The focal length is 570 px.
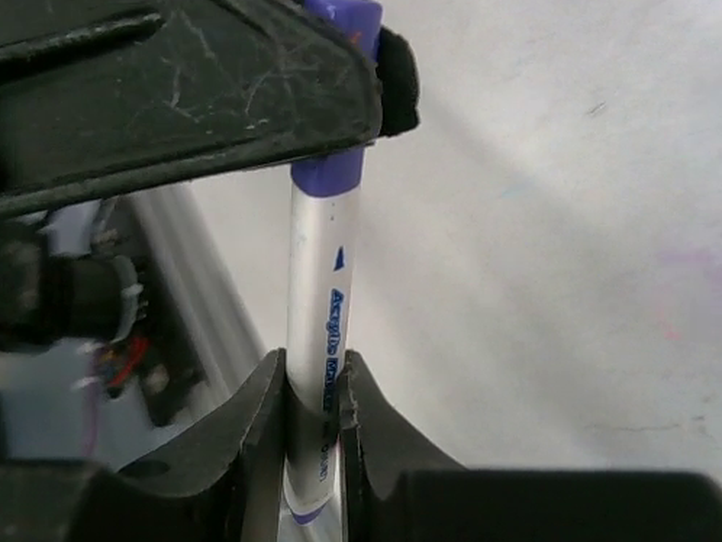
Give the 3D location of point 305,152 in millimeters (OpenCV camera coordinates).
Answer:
(-9, -18, 90)

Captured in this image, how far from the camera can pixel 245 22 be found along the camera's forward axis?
0.285 feet

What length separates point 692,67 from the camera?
0.186m

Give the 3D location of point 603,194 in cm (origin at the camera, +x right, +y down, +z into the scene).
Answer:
(8.4, -2.6, 20.0)

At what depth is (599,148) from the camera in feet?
0.667

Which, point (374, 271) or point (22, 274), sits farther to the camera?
point (22, 274)

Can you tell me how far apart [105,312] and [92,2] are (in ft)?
1.129

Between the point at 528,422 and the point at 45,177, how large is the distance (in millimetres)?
178

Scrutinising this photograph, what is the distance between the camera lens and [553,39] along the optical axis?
219 millimetres

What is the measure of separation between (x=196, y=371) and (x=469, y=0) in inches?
10.25

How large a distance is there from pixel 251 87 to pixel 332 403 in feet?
0.228

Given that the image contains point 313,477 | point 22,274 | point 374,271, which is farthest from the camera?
point 22,274

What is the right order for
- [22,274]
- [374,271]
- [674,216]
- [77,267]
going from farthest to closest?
[77,267]
[22,274]
[374,271]
[674,216]

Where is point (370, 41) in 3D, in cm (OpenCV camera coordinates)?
(0.1, -3.6, 9.0)

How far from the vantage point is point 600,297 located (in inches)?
7.77

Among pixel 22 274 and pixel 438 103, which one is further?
pixel 22 274

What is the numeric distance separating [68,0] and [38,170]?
2.7cm

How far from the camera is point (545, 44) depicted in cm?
22.1

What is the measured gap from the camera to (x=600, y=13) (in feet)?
0.681

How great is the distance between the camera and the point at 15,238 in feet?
1.161

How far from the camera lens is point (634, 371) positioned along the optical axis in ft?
0.616

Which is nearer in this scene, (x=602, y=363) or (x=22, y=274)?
(x=602, y=363)

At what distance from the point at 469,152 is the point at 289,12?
0.163 metres
